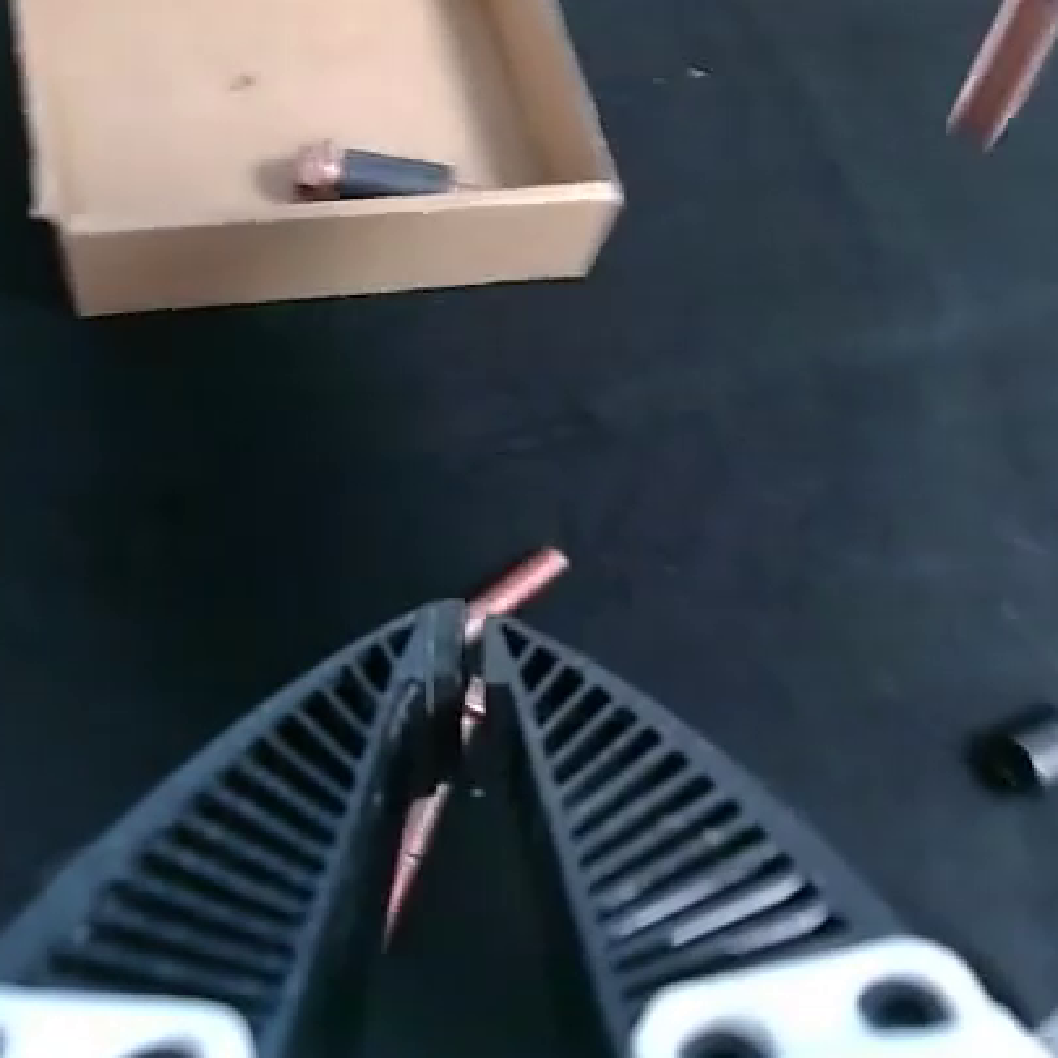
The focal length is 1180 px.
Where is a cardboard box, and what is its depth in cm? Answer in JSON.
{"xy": [215, 16], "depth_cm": 39.0}
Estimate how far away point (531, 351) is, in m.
0.366
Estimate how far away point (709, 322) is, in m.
0.389
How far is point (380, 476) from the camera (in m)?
0.332
